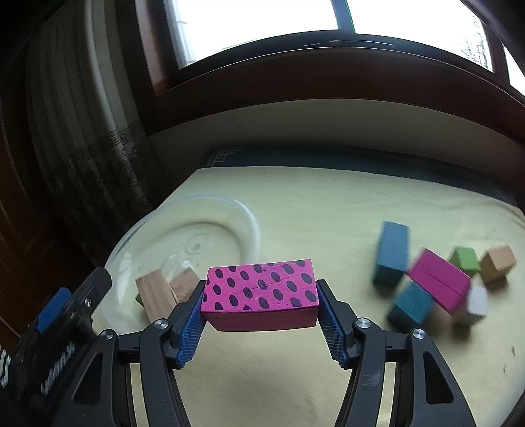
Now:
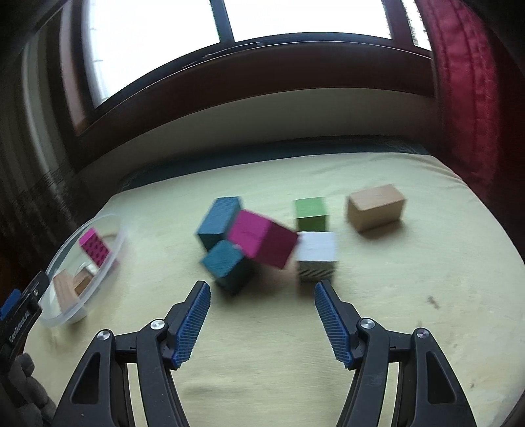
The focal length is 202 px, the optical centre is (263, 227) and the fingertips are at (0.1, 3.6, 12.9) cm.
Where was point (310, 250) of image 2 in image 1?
[474, 303]
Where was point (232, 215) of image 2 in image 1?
[407, 249]
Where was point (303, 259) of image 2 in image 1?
[469, 311]
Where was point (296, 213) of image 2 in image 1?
[460, 262]
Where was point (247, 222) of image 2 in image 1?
[434, 266]
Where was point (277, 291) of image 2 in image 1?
[439, 333]
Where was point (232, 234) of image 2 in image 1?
[418, 275]
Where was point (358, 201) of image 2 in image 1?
[493, 259]
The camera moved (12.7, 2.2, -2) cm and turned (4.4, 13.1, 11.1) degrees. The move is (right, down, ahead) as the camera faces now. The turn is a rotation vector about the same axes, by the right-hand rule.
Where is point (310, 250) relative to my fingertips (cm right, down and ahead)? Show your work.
Match in image 1: (474, 303)
Lens distortion: too large to triangulate
Depth by eye ≈ 13.9 cm
Right of the camera = (x - centre x) × depth / focal length = (310 - 263) × 13.9 / 202 = 3.2 cm
Down from the camera = (y - centre y) × depth / focal length = (250 - 227) × 13.9 / 202 = 1.6 cm
Offset = (right, down, depth) - fingertips = (3.2, 1.6, 13.9) - (0.1, 3.6, 12.9) = (3.1, -2.0, 1.0) cm
Between the fingers? maybe
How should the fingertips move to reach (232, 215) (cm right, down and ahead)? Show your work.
Match in image 1: (407, 249)
Lens distortion: too large to triangulate
Depth by eye ≈ 19.3 cm
Right of the camera = (x - centre x) × depth / focal length = (232 - 263) × 19.3 / 202 = -3.0 cm
Down from the camera = (y - centre y) × depth / focal length = (215 - 227) × 19.3 / 202 = -1.1 cm
Offset = (right, down, depth) - fingertips = (-3.0, -1.1, 19.3) - (0.1, 3.6, 12.9) = (-3.1, -4.7, 6.4) cm
Between the fingers? no
